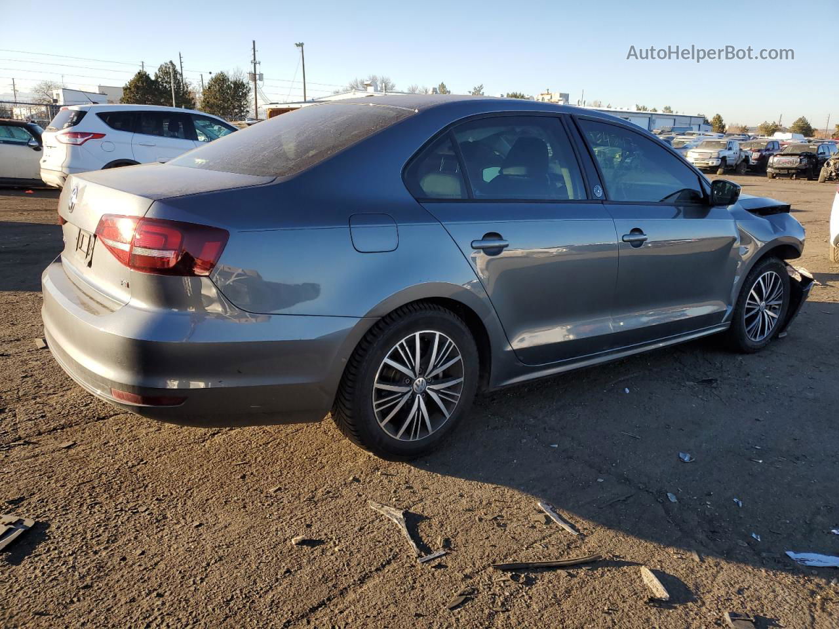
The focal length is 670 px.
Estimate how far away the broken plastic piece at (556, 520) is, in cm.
289.8
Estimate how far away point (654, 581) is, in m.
2.476
